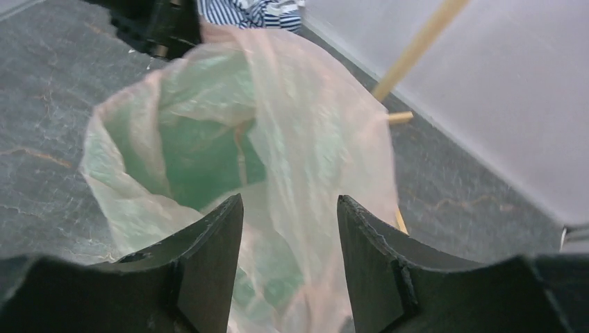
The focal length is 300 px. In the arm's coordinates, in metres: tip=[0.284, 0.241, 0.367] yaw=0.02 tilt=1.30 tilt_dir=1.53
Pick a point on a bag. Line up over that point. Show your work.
Bag: pixel (226, 140)
Where the gripper would land: (242, 266)
Offset right in the image ≈ -0.038 m
Offset up in the image ≈ 0.114 m
Image right, in the arm's axes = (cos(yaw), sin(yaw)) = (cos(0.02), sin(0.02)) = (1.000, 0.020)
Image up, in the arm's axes = (-sin(yaw), cos(yaw)) = (-0.020, 1.000)
Move = offset right × image right + offset up × image up = -0.038 × (1.000, 0.020) + 0.114 × (-0.020, 1.000) = (-0.040, 0.113) m
Target = tip + move = (0.284, 0.241) + (-0.040, 0.113) = (0.244, 0.354) m
Length of the move = √((-0.040)² + 0.113²) = 0.120 m
Already lined up (within 0.02 m)? 0.120 ≥ 0.02, so no
